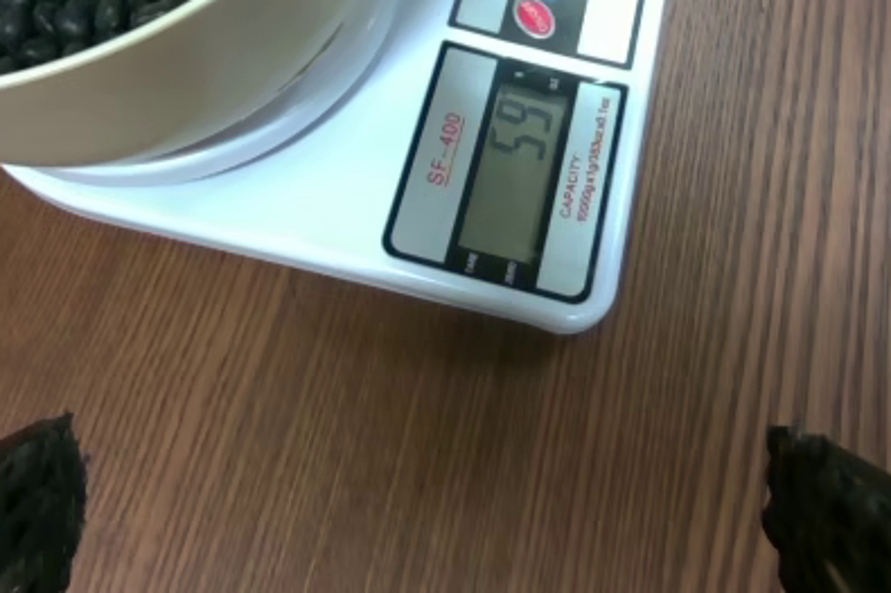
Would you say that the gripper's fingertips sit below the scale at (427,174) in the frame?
yes
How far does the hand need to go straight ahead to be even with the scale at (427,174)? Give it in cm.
11.3
